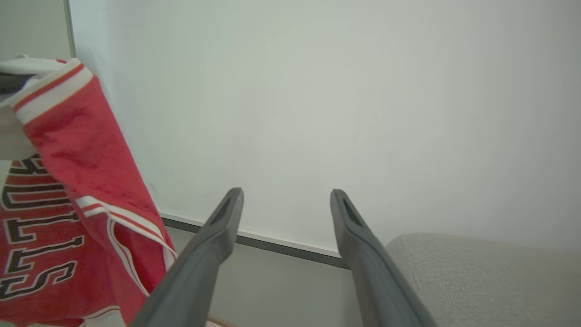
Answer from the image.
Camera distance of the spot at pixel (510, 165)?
58 cm
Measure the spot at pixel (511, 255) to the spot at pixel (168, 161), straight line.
102 cm
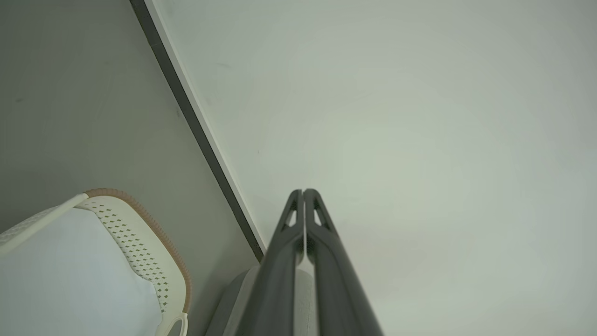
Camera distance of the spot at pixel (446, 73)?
58 cm
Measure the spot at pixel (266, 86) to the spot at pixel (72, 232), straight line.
54 cm
